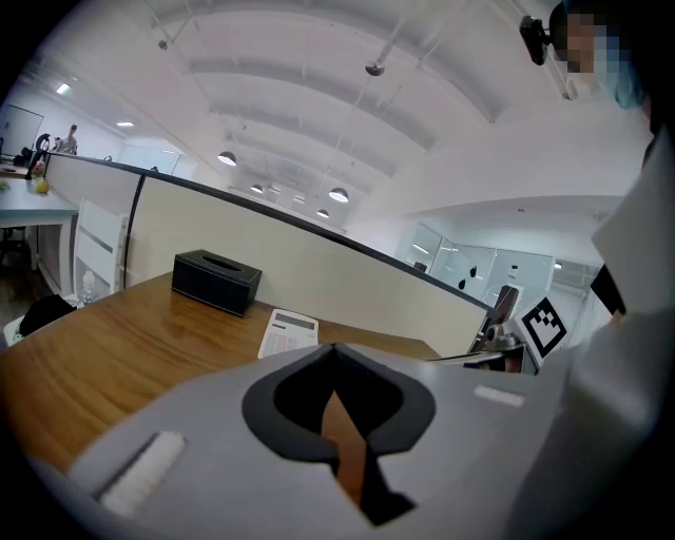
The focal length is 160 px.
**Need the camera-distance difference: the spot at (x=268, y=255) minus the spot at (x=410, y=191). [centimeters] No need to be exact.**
About -262 cm.

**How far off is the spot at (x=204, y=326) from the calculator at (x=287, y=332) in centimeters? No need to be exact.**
About 18 cm.

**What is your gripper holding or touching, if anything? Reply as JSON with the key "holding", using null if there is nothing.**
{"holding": null}

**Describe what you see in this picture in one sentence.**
A gripper is over a wooden desk with a black tissue box and a white calculator in front of a low partition, in a bright office with hanging lamps and a person partly visible at the right edge.

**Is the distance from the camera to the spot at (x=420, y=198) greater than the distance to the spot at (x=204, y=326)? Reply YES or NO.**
YES.

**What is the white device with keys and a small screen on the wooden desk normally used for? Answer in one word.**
Calculating

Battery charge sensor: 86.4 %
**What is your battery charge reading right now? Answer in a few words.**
86.4 %

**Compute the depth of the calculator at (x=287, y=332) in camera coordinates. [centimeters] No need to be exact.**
About 33 cm.

